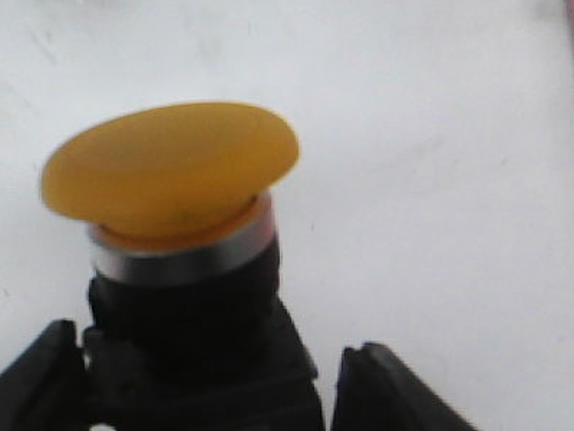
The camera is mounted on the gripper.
(1) Does pixel (416, 168) fall at a range of less than 60 centimeters from the camera?
Solution: yes
(2) Answer this for the image: the button at (198, 329) closer to the camera than pixel (316, 55)?
Solution: yes
(3) What's the as-the-crow-flies distance from the button at (198, 329) to pixel (491, 385)?
Solution: roughly 18.3 centimeters
(4) Say the depth of pixel (504, 371).
Solution: roughly 26.2 centimeters
(5) Is the distance from the camera to pixel (92, 232) smaller than the distance from the camera to pixel (342, 186)?
Solution: yes
(6) which is deeper pixel (491, 385) or pixel (99, 391)
Solution: pixel (491, 385)
